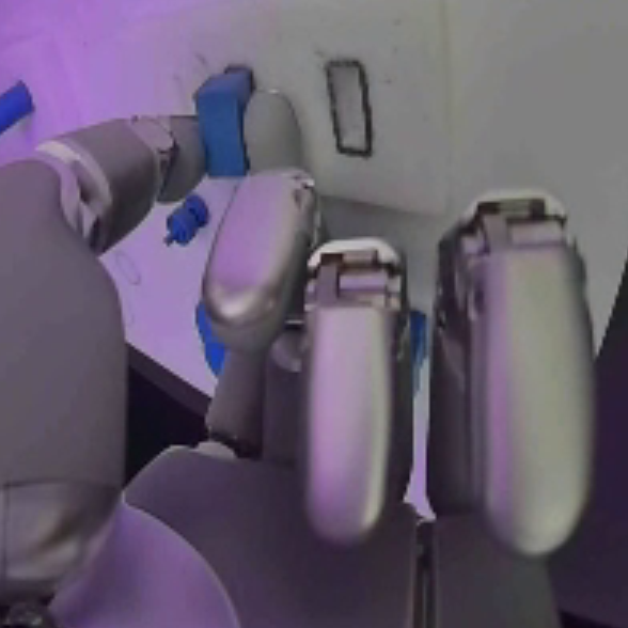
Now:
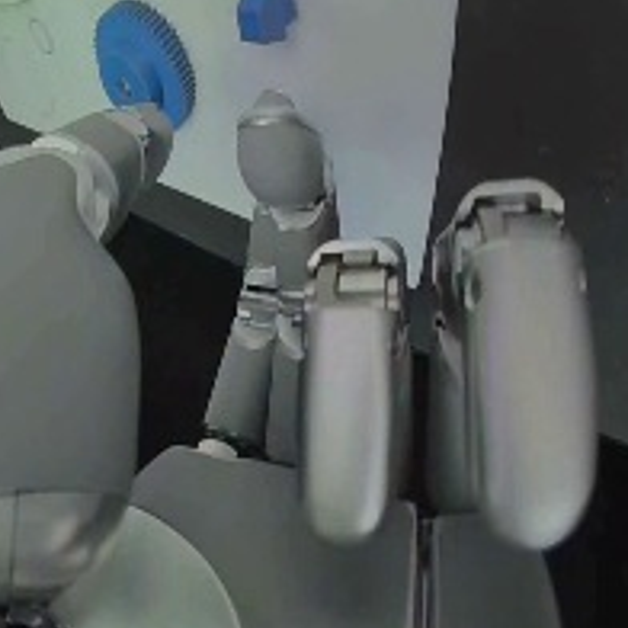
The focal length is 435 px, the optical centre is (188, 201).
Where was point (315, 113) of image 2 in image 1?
hidden
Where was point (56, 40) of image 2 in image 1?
[148, 285]
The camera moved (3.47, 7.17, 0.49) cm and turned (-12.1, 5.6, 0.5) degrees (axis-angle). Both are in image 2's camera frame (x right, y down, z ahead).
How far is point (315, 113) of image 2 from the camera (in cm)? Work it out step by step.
In image 1: hidden, so can't triangulate
Estimated depth ≈ 17.9 cm
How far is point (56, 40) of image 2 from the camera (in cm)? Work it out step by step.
In image 1: (148, 285)
Lens distortion: too large to triangulate
Estimated depth ≈ 27.6 cm
